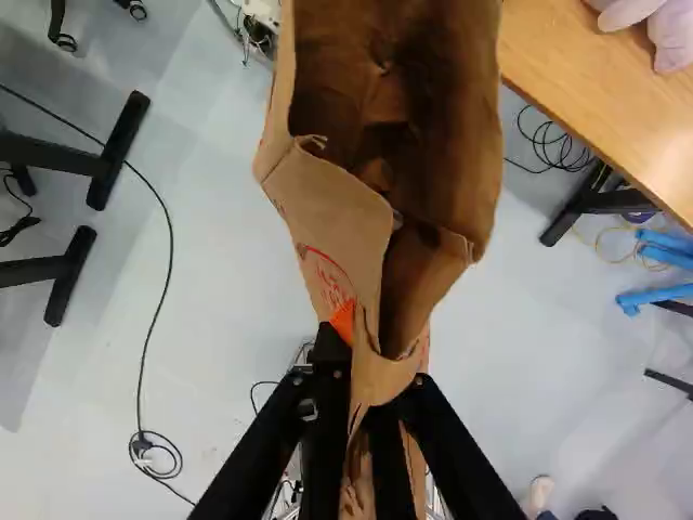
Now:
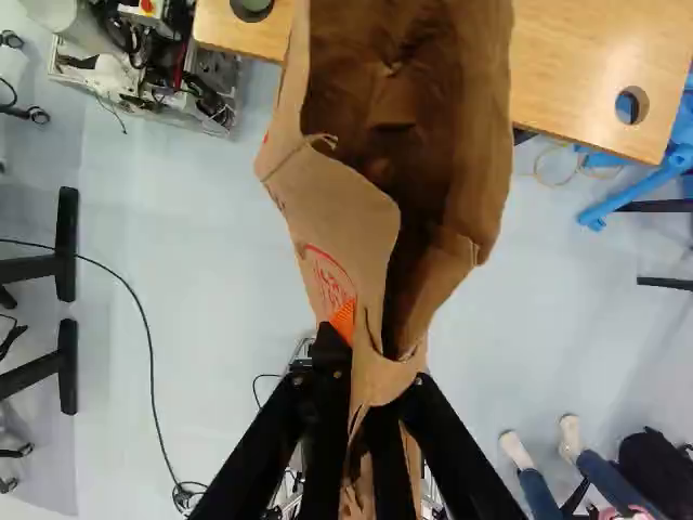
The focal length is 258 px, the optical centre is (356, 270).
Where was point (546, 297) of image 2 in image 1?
[563, 361]
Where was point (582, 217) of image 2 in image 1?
[620, 299]
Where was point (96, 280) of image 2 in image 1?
[134, 197]
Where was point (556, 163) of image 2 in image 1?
[616, 242]
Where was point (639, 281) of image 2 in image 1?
[646, 372]
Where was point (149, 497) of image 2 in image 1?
[104, 436]
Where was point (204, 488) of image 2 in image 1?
[168, 444]
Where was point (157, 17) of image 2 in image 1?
out of view
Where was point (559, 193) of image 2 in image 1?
[609, 270]
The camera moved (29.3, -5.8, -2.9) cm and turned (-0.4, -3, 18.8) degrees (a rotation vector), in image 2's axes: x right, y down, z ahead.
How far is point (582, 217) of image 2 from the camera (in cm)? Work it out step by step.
In image 1: (620, 299)
Lens distortion: too large to triangulate
Estimated depth ≈ 123.9 cm
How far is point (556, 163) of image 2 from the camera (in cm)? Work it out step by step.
In image 1: (616, 242)
Lens distortion: too large to triangulate
Estimated depth ≈ 123.7 cm
